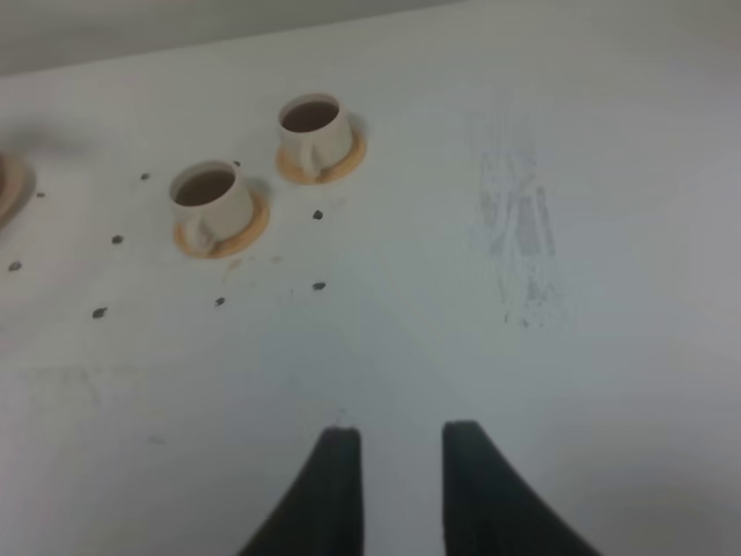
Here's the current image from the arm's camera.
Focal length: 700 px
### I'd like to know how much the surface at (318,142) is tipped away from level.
approx. 88°

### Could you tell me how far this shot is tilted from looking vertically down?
approx. 42°

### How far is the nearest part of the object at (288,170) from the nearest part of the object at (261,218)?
approx. 1 in

